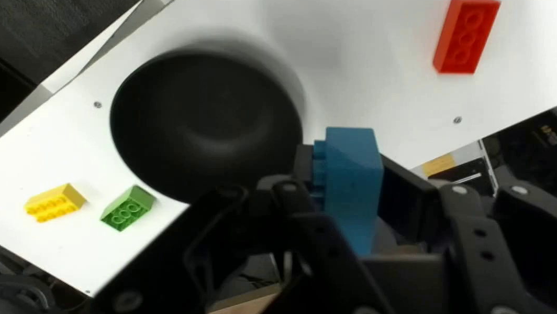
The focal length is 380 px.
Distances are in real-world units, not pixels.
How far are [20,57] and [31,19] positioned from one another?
160 mm

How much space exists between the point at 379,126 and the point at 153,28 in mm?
245

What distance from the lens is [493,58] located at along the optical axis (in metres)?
0.36

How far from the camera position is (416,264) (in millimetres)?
95

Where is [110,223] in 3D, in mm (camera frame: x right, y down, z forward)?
(-213, 84, 482)

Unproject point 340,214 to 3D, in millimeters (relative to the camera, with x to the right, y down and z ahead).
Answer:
(23, 22, 147)

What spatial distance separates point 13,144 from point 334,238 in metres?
0.46

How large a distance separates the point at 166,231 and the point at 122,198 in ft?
1.28

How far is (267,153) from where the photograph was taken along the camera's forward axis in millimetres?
398

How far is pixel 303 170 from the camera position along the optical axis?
15.2 cm

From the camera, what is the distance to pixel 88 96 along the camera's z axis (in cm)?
38.8

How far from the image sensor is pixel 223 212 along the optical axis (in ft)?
0.36

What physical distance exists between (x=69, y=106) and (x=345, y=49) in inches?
11.35

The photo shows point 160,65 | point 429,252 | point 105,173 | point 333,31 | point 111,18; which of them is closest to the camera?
point 429,252

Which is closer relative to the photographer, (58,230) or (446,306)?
(446,306)

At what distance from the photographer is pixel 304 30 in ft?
1.13

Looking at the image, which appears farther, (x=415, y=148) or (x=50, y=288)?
(x=50, y=288)

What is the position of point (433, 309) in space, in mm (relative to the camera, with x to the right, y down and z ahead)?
(32, 32, 81)

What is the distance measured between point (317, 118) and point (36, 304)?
1.40 m

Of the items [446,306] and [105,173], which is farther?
[105,173]

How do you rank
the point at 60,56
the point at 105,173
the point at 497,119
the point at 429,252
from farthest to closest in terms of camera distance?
the point at 60,56 → the point at 105,173 → the point at 497,119 → the point at 429,252

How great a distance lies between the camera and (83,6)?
1.14 meters

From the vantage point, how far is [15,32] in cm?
119.5
